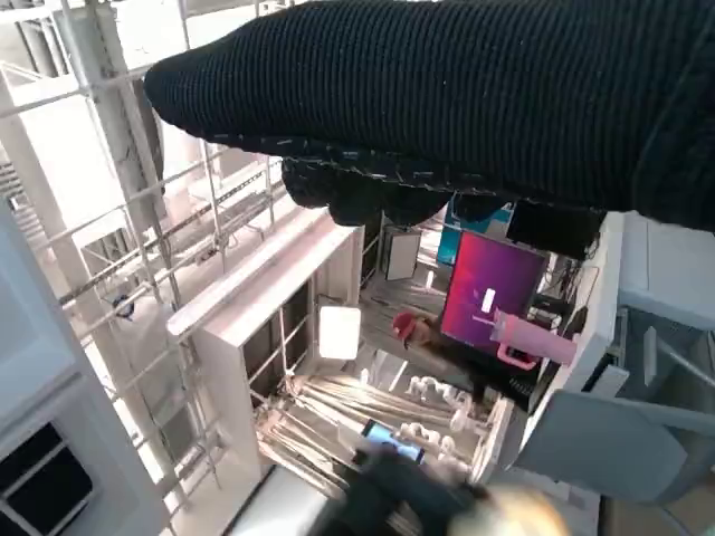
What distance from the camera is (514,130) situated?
62 mm

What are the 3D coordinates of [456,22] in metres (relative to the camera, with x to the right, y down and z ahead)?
(0.014, -0.034, 0.062)

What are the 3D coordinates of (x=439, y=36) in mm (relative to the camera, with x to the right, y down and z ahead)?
(12, -32, 63)

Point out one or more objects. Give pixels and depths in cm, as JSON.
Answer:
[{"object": "glove", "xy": [447, 99], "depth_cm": 6.4}]

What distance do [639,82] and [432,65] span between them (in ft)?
0.084

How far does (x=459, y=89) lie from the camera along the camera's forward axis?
0.063 meters

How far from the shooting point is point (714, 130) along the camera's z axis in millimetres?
49

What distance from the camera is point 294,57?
7.1 centimetres

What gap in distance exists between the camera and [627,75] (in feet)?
0.176

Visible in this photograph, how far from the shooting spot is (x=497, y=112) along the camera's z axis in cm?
6.1

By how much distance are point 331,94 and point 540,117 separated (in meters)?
0.031

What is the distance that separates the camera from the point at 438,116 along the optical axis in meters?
0.065

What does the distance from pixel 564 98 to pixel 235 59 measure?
53mm

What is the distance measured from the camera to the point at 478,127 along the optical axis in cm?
6.3
